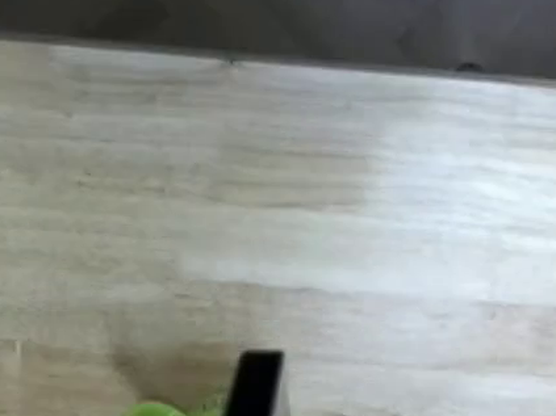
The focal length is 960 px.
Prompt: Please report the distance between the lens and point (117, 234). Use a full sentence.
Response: Measured from the camera, point (117, 234) is 23.7 in away.

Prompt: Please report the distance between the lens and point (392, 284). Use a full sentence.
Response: Measured from the camera, point (392, 284) is 23.6 in away.

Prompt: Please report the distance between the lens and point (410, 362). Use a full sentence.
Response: Measured from the camera, point (410, 362) is 24.2 in away.

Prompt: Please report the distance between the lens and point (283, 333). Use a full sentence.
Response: Measured from the camera, point (283, 333) is 24.2 in away.

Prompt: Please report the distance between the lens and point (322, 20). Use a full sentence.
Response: Measured from the camera, point (322, 20) is 49.8 in away.

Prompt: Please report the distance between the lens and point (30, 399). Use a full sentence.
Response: Measured from the camera, point (30, 399) is 25.2 in away.

